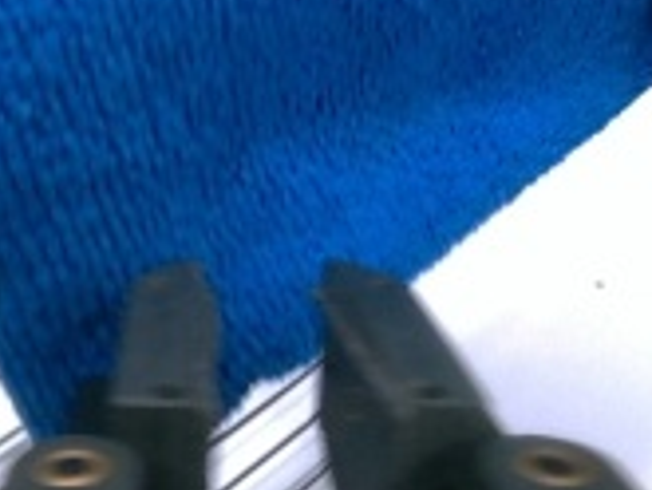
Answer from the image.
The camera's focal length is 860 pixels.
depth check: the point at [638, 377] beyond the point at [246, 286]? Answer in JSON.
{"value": true}
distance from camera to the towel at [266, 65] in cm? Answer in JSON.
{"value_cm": 13.0}
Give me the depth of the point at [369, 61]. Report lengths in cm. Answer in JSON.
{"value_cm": 14.2}
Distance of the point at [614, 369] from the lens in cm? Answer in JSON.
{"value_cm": 41.7}
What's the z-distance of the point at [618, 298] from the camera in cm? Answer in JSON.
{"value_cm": 45.2}
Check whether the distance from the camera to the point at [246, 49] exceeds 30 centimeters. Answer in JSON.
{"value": false}
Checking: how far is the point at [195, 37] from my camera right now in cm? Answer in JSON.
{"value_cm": 12.1}
